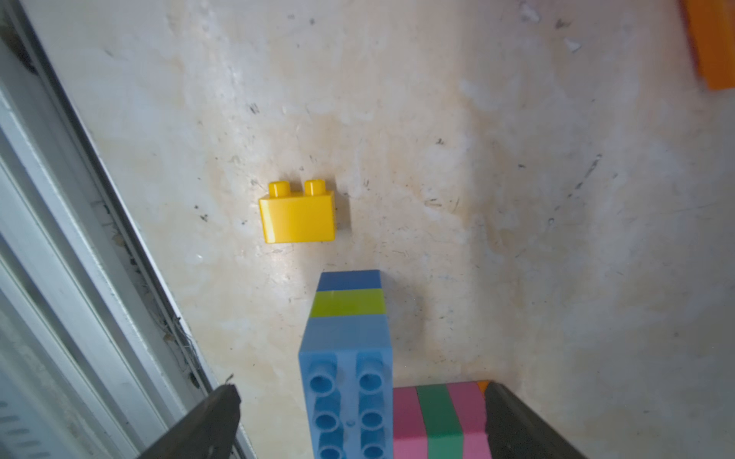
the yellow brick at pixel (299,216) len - 32 mm.
